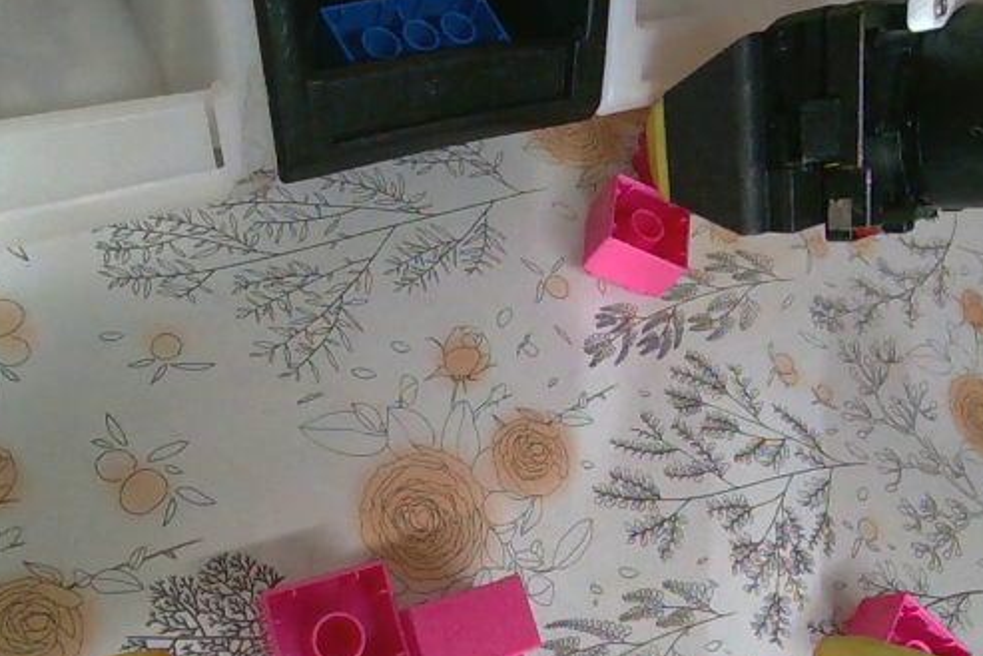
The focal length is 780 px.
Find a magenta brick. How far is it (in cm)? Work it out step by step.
Pixel: (639, 234)
Edges: (589, 216), (687, 257)
Size in the image = √((687 − 589)² + (257 − 216)²) = 106 px
Actual size ≈ 3.8 cm
Distance = focal length × actual size ÷ size in the image = 780 × 3.8 ÷ 106 = 28.0 cm
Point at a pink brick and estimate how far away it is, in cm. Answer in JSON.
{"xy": [469, 639], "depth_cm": 19.1}
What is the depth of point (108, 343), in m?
0.22
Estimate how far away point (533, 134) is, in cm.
30.0
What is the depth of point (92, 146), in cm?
19.0
